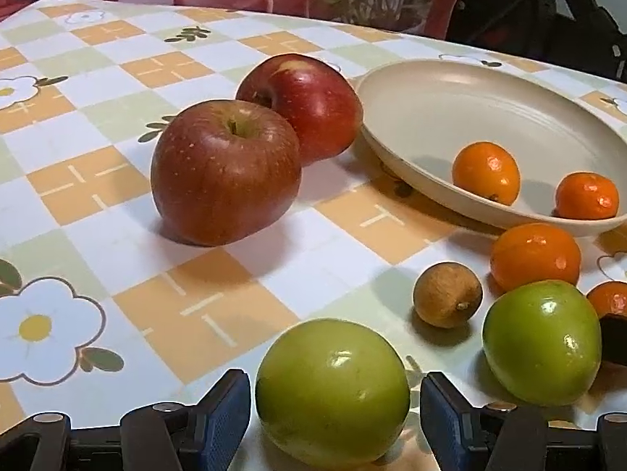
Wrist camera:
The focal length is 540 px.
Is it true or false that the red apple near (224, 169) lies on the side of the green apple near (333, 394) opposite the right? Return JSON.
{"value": "true"}

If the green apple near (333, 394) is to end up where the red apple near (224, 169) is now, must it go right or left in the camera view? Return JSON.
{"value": "left"}

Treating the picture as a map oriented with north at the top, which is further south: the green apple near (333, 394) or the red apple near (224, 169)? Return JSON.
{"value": "the green apple"}

